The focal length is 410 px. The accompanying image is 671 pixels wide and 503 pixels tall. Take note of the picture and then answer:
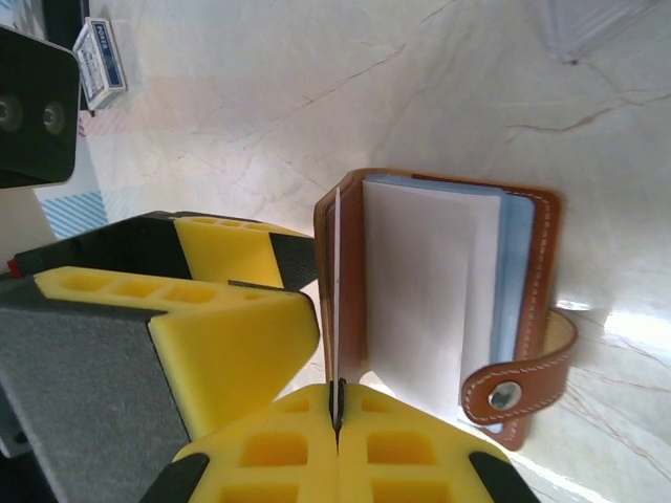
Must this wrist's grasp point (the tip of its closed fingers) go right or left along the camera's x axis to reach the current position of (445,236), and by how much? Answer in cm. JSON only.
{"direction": "right", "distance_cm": 3.8}

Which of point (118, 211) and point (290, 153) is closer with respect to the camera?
point (290, 153)

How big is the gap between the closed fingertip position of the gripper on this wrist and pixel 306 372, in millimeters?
198

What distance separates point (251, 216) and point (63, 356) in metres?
0.21

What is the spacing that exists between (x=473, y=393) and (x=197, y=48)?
27.4 cm

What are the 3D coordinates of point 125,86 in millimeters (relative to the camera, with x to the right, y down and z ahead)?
(-203, -165, 403)

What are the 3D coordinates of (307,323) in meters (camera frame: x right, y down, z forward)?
(-0.006, 0.018, 0.106)

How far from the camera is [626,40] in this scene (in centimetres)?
10.6

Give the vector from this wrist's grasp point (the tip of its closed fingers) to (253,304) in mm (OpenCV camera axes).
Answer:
(-19, -23, 1)

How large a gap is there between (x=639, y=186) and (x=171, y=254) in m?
0.16

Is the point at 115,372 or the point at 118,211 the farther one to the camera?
the point at 118,211

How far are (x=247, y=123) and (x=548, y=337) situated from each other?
203mm

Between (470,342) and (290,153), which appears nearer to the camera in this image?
(470,342)

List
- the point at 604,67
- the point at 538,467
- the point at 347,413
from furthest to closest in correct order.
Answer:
the point at 538,467 → the point at 604,67 → the point at 347,413

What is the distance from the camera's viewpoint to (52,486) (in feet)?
0.29

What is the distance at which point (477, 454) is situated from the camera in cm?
6.1

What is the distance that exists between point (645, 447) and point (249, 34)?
255mm

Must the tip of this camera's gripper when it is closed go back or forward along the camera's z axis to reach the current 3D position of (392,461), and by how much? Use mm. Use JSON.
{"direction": "back", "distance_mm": 21}

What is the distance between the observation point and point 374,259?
175mm

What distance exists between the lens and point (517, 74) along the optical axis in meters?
0.13

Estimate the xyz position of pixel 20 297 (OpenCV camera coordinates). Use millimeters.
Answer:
(-63, 9, 83)

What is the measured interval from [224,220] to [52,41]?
1.367 feet

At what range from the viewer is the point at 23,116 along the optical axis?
0.12m

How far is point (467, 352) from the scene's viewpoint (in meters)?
0.15

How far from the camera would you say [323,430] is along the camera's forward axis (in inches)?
2.72

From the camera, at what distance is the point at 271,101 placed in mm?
230

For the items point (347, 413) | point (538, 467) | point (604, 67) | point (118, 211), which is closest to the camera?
point (347, 413)
